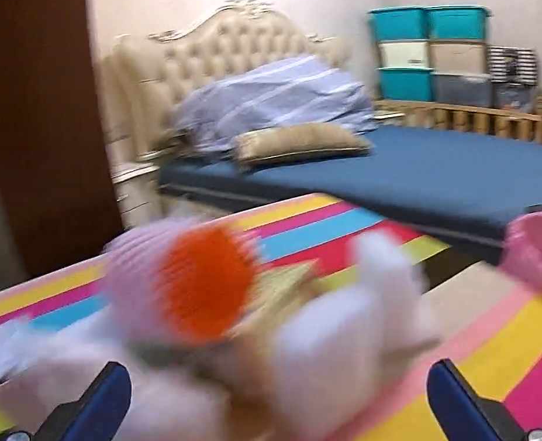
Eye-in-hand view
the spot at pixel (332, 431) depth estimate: 188 mm
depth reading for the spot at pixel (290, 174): 1323 mm
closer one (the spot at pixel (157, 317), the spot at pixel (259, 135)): the spot at pixel (157, 317)
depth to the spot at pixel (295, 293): 248 mm
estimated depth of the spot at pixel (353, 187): 1118 mm
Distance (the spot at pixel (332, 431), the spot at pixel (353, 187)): 983 mm
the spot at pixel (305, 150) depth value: 1464 mm
